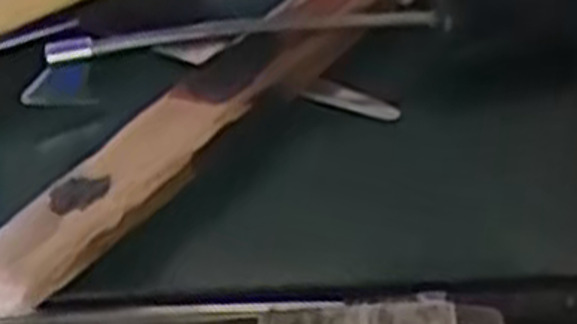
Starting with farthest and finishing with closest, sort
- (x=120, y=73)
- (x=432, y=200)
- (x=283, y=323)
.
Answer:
(x=432, y=200), (x=120, y=73), (x=283, y=323)

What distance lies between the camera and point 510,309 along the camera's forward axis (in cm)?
37.7

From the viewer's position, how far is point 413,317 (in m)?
0.364

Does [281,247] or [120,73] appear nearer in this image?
[120,73]

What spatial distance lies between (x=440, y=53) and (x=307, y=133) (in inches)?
2.42

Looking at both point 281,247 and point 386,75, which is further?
point 281,247

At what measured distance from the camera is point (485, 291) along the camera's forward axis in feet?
1.245

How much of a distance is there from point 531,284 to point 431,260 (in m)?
0.174

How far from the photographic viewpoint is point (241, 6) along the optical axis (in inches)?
19.63

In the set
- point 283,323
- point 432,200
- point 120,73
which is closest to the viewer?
point 283,323

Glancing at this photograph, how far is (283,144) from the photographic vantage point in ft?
1.567

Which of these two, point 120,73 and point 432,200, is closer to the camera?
point 120,73

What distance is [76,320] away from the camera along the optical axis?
0.367 m

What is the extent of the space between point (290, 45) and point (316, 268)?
0.149 metres

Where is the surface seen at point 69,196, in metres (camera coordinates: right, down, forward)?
(-0.073, 0.011, 0.383)

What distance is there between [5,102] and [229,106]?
0.092 m

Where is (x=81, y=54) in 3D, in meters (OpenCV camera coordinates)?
(-0.076, -0.039, 0.422)

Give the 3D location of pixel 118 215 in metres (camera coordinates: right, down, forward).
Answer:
(-0.056, 0.018, 0.378)

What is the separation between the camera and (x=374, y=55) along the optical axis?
0.454 metres

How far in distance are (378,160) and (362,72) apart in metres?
0.046

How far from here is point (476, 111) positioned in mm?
463

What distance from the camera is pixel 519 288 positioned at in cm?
38.1

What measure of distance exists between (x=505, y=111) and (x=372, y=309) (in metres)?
0.134
